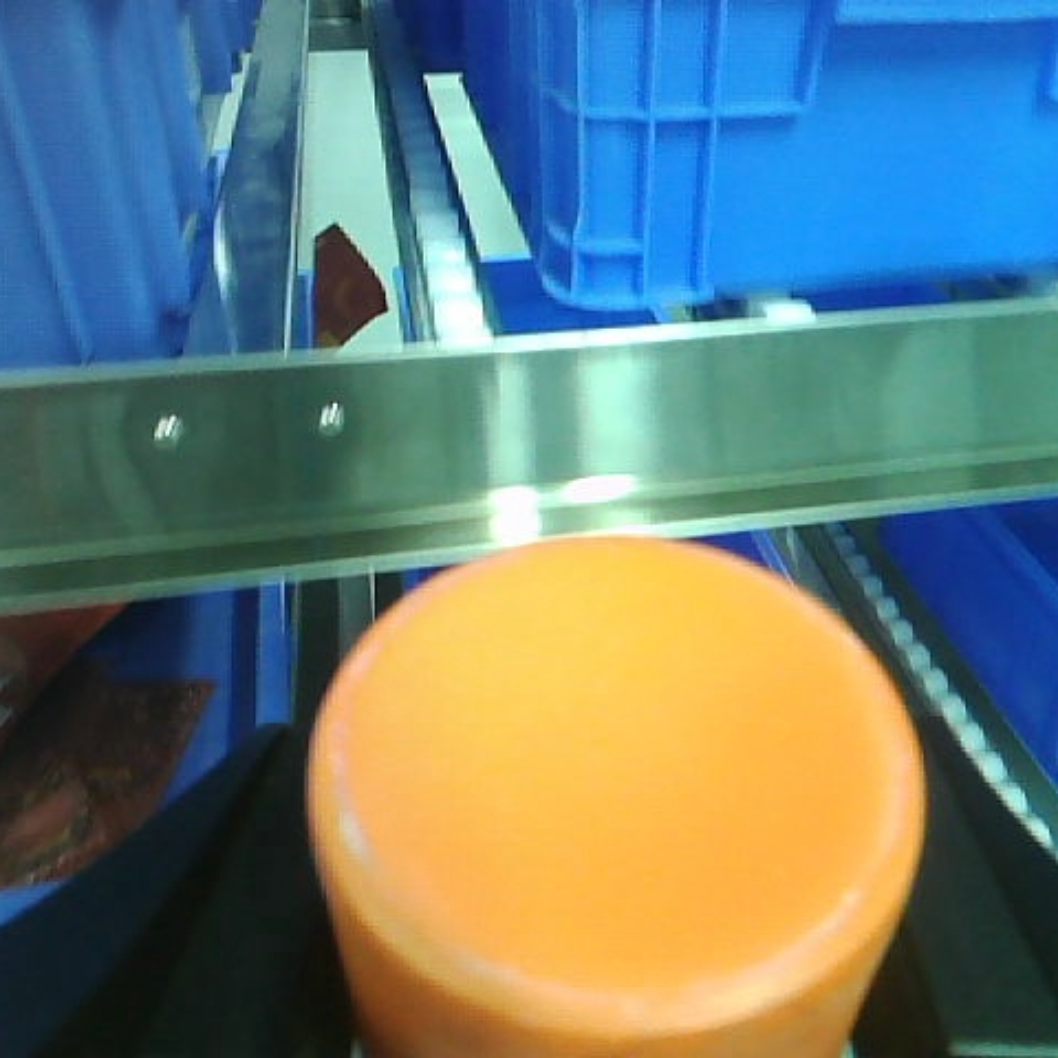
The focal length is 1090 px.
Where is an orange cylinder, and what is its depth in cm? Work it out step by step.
Location: (609, 794)
Edge pixels: (309, 796), (924, 796)
Apparent size = 924 - 309 = 615 px
Real size ~ 4.6 cm
Distance from the camera = focal length * real size / apparent size = 1090 * 4.6 / 615 = 8.2 cm
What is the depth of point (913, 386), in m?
0.46
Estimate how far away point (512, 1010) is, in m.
0.07
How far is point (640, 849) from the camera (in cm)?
7.6
